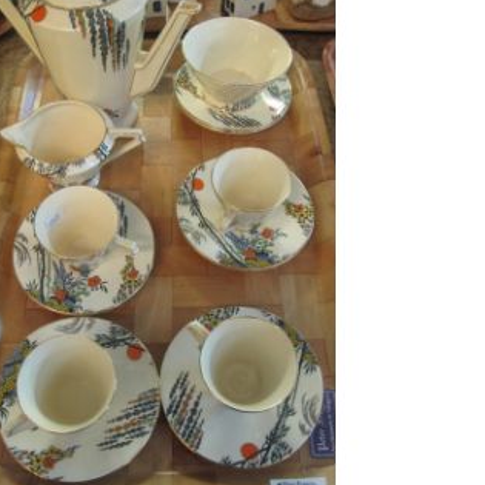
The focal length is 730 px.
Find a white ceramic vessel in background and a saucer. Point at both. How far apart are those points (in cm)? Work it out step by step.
White ceramic vessel in background: pixel (88, 23), depth ≈ 58.3 cm
Saucer: pixel (102, 433), depth ≈ 55.3 cm
Offset across the image ≈ 31.7 cm
Depth offset = 58.3 − 55.3 = 3.0 cm
Distance = √(offset across the image² + depth offset²) = √(31.7² + 3.0²) = 31.8 cm
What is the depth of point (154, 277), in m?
0.64
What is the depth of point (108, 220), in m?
0.62
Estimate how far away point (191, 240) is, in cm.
63.3
